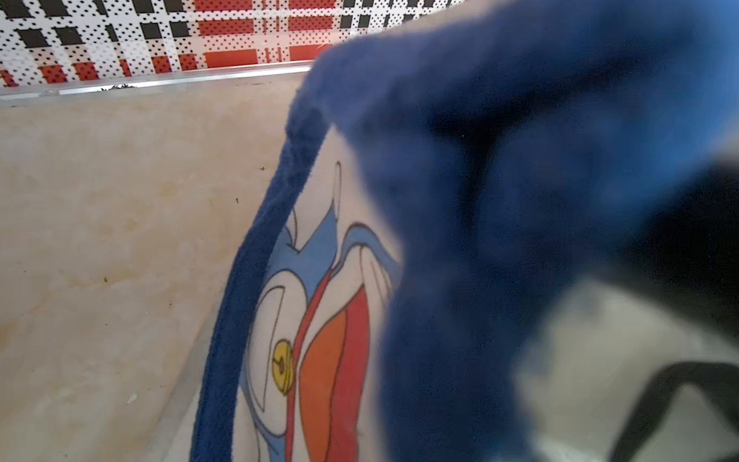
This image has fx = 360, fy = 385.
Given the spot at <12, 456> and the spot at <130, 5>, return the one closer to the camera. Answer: The spot at <12, 456>
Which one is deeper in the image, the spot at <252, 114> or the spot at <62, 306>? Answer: The spot at <252, 114>
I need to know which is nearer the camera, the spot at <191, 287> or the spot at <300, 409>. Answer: The spot at <300, 409>
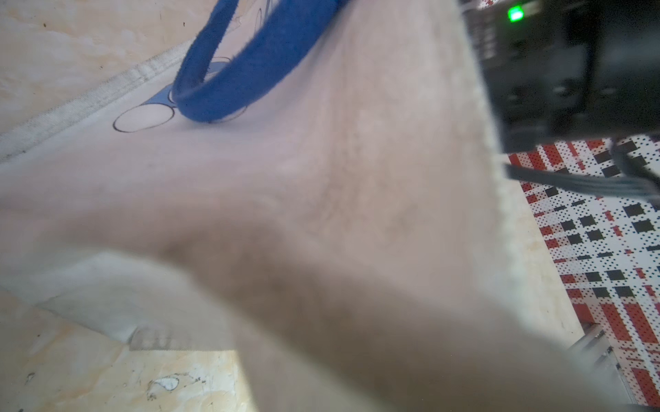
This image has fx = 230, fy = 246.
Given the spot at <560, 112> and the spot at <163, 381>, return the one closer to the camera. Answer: The spot at <560, 112>
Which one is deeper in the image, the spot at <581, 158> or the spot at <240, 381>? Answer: The spot at <581, 158>
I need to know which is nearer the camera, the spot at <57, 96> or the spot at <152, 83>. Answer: The spot at <57, 96>
